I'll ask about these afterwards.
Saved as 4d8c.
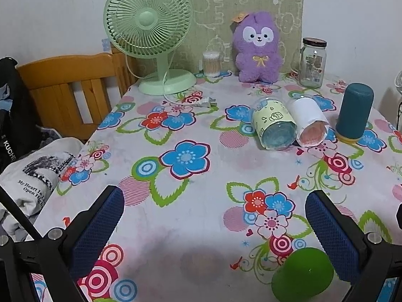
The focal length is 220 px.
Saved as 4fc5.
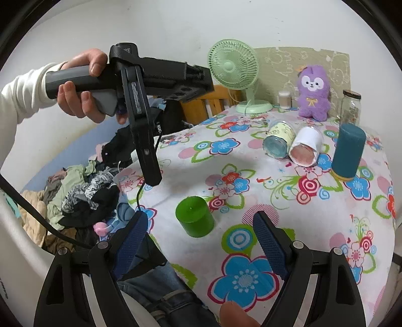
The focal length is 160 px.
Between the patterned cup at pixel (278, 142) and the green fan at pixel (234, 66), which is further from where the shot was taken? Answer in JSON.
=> {"answer": "green fan"}
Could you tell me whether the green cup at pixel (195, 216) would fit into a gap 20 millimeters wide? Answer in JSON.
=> {"answer": false}
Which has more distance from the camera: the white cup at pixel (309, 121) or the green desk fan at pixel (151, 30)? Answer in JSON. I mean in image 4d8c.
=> {"answer": "green desk fan"}
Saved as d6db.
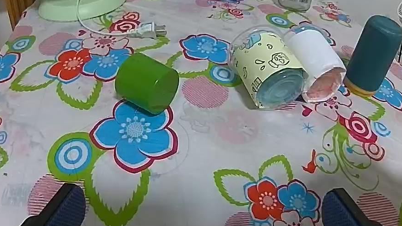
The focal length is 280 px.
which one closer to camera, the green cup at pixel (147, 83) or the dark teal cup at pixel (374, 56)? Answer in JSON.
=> {"answer": "green cup"}
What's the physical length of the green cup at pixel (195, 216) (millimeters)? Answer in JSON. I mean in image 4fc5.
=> {"answer_mm": 67}
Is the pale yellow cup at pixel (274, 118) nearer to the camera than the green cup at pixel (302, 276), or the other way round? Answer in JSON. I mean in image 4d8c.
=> {"answer": "green cup"}
